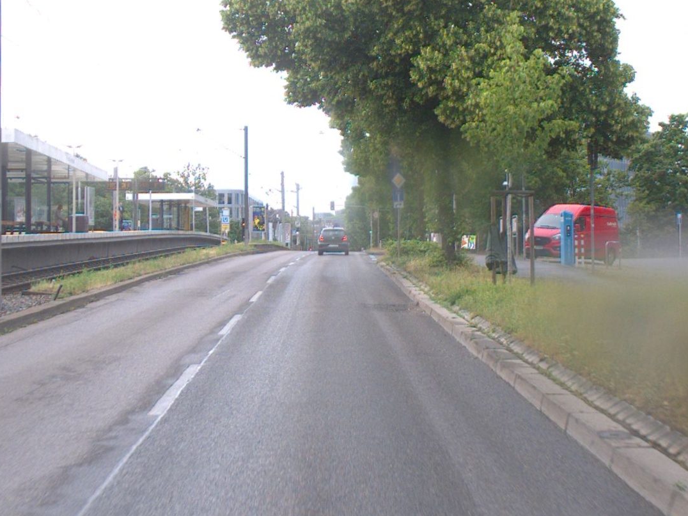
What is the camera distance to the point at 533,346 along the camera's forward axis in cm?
1138

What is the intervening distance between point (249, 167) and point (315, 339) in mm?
51947

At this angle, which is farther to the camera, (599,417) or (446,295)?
(446,295)

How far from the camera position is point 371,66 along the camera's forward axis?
2792 cm

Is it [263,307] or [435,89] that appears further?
[435,89]

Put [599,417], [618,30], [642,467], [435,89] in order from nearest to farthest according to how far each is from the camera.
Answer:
[642,467] → [599,417] → [435,89] → [618,30]

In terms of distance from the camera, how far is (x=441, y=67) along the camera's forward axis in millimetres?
25733

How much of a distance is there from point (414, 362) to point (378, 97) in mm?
19576

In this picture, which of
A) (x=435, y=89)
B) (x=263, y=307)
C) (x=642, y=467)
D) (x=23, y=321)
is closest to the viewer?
(x=642, y=467)

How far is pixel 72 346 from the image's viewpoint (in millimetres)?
12913

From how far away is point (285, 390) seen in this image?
959 centimetres

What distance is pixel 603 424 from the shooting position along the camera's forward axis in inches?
291

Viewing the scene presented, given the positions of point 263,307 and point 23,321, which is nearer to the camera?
point 23,321

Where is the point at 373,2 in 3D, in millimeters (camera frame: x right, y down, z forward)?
(770, -6332, 26605)

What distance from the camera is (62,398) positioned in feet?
30.3

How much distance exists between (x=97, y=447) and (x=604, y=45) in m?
23.4

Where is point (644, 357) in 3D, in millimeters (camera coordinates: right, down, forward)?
(2696, 849, 9352)

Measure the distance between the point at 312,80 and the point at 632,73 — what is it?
10111 millimetres

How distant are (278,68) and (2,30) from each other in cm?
1164

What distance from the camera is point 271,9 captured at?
27.4 meters

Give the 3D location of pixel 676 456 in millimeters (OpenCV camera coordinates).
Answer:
(2048, 1162, 6444)

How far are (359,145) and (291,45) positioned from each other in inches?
1291

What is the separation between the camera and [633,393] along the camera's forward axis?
26.2 feet
